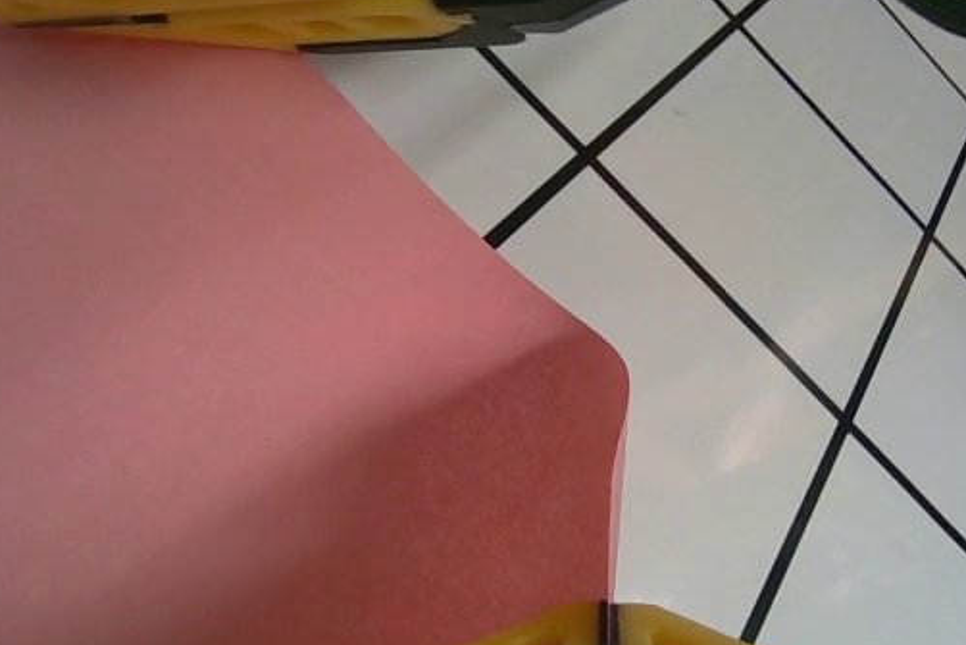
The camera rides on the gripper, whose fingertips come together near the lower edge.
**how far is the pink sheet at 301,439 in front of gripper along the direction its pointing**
Roughly 41 millimetres ahead of the tips.

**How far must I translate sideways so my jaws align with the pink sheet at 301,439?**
52 millimetres left to line up with the pink sheet at 301,439.

